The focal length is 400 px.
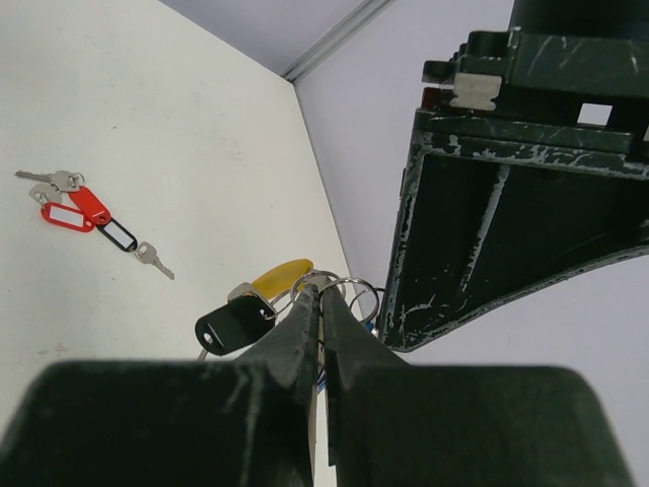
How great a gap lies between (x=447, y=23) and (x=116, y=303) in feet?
2.338

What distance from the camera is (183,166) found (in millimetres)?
529

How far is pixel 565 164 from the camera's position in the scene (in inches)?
3.52

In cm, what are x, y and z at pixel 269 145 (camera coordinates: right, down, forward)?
(-10.3, -18.3, 71.8)

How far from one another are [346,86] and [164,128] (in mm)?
442

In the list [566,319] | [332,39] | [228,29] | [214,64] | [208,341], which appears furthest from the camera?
[332,39]

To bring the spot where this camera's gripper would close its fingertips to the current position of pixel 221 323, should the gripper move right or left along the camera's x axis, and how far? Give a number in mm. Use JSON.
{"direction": "left", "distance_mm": 43}

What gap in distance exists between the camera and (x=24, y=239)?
34.6 cm

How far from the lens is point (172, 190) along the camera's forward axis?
1.643 feet

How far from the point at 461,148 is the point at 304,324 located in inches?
2.27

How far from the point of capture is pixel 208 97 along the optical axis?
24.94 inches

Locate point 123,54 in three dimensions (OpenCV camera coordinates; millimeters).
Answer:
(-272, -258, 525)

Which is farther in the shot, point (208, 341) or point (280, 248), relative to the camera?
point (280, 248)

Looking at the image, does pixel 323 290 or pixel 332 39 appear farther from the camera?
pixel 332 39

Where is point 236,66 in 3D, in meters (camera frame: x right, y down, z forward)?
(-0.168, -0.338, 0.739)

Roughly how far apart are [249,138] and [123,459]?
2.269ft

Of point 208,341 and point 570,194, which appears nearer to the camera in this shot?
point 570,194

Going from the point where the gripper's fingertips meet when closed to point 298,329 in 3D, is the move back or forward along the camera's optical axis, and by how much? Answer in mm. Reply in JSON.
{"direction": "back", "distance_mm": 51}

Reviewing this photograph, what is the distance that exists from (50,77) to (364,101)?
1.807ft

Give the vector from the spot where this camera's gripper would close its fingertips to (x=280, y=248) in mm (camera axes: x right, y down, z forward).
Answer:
(-71, -15, 477)

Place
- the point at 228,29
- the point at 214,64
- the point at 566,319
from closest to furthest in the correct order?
the point at 566,319, the point at 214,64, the point at 228,29

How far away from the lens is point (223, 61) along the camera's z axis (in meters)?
0.712

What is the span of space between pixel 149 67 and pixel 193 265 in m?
0.301

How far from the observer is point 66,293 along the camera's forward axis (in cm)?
35.5

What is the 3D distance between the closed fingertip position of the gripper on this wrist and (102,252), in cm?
33.4

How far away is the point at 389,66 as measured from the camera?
781 millimetres

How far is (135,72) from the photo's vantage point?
53.0 cm
